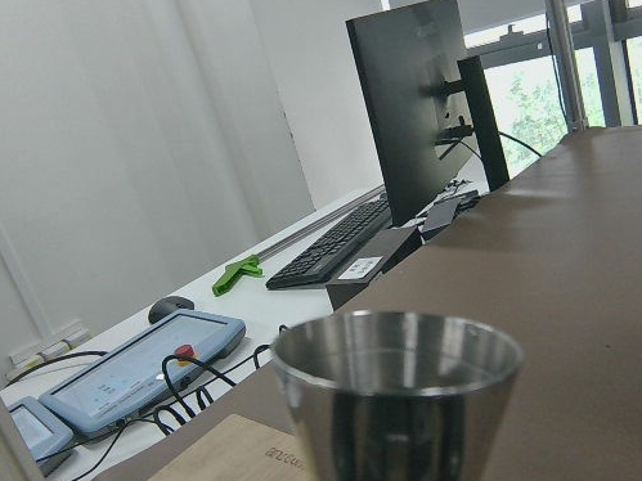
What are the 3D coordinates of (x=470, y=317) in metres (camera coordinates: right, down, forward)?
(0.166, 0.085, 0.661)

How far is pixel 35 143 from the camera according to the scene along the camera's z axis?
2380 millimetres

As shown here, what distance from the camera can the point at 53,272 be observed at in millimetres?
2430

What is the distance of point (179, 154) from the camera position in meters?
2.736

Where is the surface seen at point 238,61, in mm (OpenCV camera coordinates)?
(-326, -712, 2374)

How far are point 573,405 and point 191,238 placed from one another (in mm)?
2519

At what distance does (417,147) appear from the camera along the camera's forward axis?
38.63 inches

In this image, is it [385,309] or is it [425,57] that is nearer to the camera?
[385,309]

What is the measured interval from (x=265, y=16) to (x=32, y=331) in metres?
1.526

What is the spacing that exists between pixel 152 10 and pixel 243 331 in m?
1.854

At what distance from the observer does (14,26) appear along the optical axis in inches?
91.40

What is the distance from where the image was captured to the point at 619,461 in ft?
1.347

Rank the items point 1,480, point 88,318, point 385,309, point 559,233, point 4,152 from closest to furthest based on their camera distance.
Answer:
point 1,480 < point 385,309 < point 559,233 < point 4,152 < point 88,318

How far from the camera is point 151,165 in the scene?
2.712 metres

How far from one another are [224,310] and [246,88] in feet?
4.729

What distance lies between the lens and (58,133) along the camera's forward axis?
2439mm

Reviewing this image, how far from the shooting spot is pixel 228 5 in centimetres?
229.0

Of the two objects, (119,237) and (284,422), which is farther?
(119,237)

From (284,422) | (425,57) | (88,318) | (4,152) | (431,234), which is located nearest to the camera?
(284,422)

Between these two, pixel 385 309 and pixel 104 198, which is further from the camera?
pixel 104 198

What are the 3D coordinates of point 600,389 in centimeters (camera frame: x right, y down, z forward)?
(22.9, 12.2, 48.6)

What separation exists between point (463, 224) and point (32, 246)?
6.462ft

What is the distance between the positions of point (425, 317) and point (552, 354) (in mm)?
423
